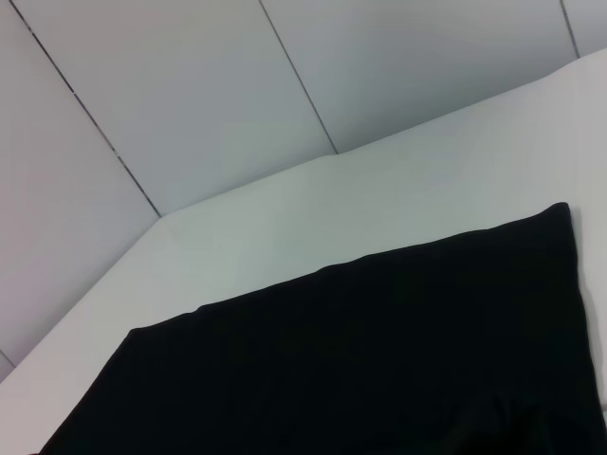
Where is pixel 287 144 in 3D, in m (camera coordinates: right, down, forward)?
(-0.037, -0.145, 0.986)

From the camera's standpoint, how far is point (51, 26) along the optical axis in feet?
3.154

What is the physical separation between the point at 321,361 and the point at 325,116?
1.793 feet

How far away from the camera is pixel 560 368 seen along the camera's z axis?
1.171ft

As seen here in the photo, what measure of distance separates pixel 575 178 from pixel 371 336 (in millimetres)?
246

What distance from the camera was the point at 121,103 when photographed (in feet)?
3.340

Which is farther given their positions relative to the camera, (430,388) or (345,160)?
(345,160)

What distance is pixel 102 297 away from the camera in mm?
924

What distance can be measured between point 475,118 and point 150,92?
54.4cm

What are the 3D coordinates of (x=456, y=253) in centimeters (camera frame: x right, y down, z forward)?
(13.3, 2.2, 51.9)

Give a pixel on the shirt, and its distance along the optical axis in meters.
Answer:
(379, 360), 0.445 meters

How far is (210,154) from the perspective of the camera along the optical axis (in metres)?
1.035

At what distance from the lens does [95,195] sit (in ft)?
3.428

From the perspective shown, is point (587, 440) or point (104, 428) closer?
point (587, 440)

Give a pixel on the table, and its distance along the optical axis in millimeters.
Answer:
[285, 228], 784 millimeters

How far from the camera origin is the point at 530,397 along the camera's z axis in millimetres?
348

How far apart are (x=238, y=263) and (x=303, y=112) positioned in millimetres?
314

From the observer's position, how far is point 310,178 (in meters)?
0.918
